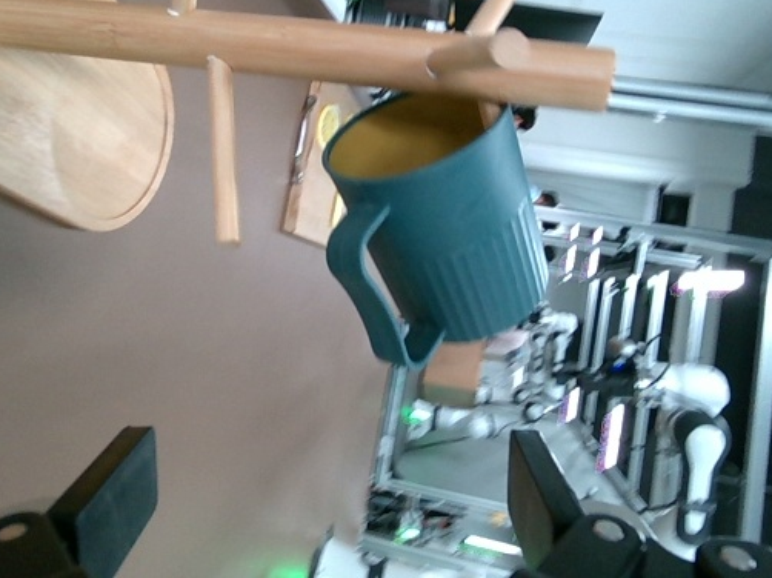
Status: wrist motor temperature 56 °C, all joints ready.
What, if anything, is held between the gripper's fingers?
Nothing

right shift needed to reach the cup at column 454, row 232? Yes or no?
Yes

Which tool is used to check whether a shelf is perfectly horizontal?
A spirit level

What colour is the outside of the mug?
The outside of the mug is teal.

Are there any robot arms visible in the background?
Yes, there are

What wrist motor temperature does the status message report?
56 °C

